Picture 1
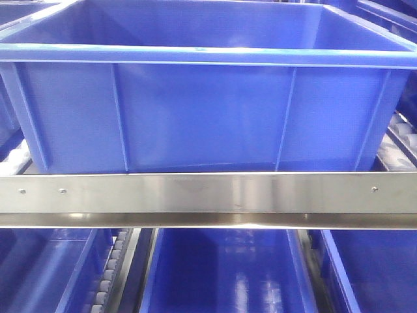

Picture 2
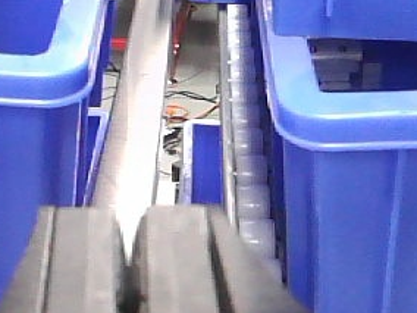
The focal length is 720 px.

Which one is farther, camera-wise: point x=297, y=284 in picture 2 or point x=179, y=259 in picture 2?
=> Point x=297, y=284 in picture 2 is further away.
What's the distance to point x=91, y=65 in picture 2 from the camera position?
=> Approximately 30.5 cm.
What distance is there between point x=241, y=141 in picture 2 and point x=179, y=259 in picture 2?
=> roughly 52.5 cm
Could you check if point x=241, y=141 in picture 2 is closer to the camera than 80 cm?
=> Yes
